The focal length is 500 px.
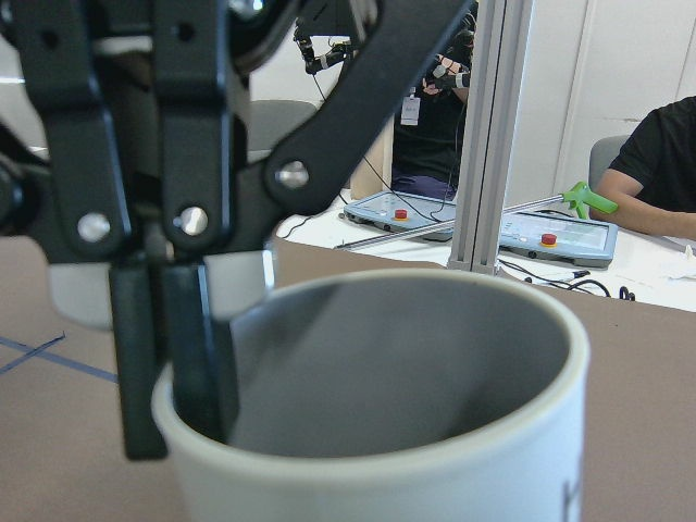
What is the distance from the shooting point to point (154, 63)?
0.09 meters

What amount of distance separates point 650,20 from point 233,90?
2512mm

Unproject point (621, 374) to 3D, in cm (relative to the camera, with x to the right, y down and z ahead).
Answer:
(28.2, 12.0, 52.1)

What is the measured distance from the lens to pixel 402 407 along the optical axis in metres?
0.16

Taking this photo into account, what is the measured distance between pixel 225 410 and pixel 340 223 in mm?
1133

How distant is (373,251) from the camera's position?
3.428ft

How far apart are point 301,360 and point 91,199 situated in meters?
0.08

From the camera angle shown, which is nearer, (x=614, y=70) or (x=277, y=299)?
(x=277, y=299)

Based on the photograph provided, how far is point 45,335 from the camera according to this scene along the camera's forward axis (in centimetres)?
56.6

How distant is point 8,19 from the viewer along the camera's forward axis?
3.51 inches

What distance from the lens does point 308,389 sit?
0.16 m

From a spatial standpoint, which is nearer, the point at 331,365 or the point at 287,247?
the point at 331,365

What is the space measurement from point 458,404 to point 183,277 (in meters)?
0.10

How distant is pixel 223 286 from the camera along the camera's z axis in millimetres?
104

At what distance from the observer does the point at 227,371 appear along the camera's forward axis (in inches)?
4.34

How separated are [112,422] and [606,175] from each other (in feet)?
4.27

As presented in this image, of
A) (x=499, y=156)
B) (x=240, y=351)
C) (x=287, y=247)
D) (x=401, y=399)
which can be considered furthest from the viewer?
(x=287, y=247)

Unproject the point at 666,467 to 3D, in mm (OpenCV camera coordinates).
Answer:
(257, 169, 407)

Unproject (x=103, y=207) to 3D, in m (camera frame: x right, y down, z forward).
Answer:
(-0.047, -0.010, 0.097)

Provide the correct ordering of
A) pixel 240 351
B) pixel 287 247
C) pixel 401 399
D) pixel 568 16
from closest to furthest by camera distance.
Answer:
pixel 240 351
pixel 401 399
pixel 287 247
pixel 568 16

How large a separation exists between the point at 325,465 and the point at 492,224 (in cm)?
62.8

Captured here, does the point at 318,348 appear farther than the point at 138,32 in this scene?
Yes

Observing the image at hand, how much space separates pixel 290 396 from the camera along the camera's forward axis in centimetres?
15.5
